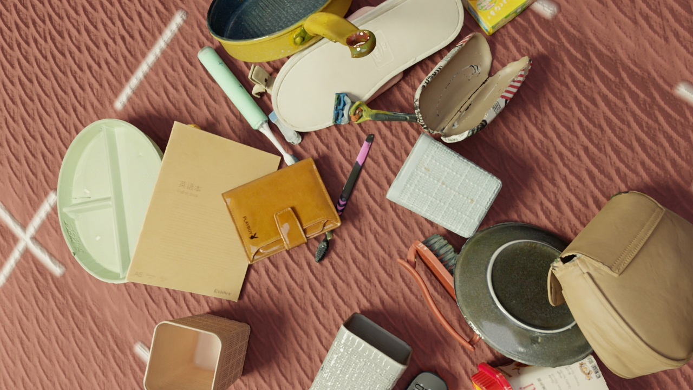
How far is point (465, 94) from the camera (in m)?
0.555
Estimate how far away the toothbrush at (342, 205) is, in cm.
67.0
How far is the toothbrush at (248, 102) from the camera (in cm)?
70.1
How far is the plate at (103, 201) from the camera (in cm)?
70.2
